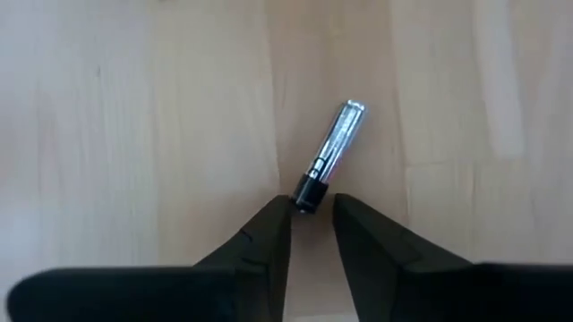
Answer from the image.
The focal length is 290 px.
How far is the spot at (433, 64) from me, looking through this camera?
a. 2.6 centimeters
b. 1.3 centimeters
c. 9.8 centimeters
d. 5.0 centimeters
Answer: c.
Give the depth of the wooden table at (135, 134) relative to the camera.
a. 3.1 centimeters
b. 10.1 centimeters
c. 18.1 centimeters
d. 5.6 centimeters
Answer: b.
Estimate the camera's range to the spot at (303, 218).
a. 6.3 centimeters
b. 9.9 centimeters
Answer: b.
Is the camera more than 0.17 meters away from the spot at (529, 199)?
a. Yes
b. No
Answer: b.
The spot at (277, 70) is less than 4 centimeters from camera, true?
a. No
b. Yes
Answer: a.
